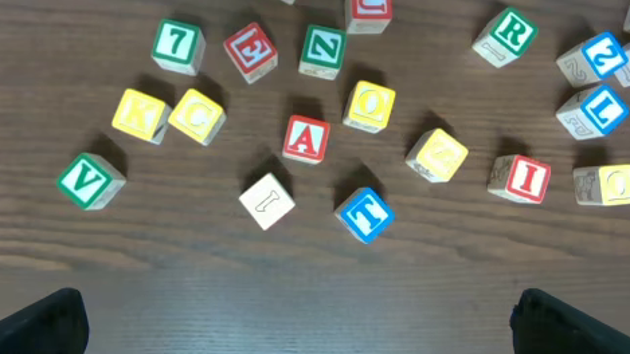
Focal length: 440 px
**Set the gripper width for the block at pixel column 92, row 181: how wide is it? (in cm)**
~3.6 cm

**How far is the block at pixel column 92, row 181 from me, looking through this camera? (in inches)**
~12.0 in

